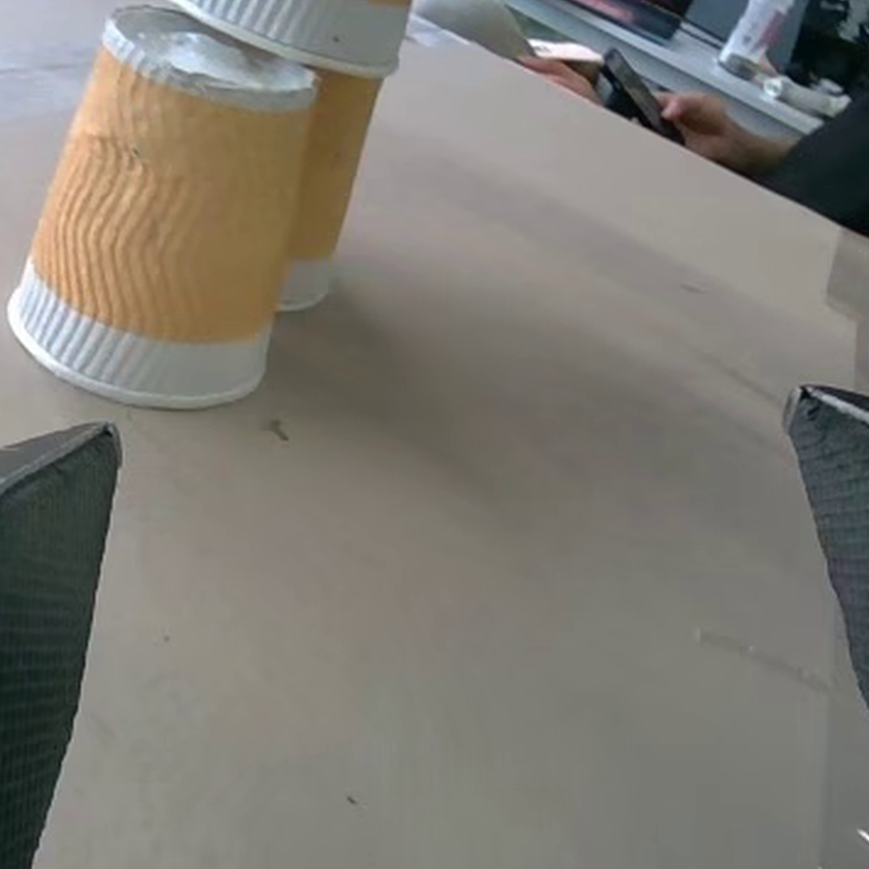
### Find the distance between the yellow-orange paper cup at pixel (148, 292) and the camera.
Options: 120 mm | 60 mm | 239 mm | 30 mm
239 mm

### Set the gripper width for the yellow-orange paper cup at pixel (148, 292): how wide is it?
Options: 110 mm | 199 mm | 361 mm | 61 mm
61 mm

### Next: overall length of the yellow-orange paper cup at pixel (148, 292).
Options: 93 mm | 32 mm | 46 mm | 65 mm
93 mm

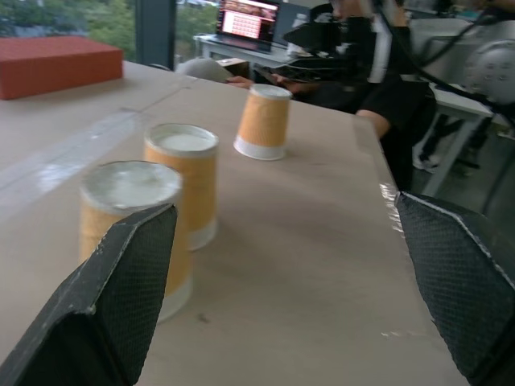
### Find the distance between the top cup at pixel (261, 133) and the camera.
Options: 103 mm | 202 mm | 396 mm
396 mm

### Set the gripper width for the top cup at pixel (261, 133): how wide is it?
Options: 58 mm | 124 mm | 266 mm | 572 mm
58 mm

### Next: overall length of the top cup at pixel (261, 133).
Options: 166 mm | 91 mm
91 mm

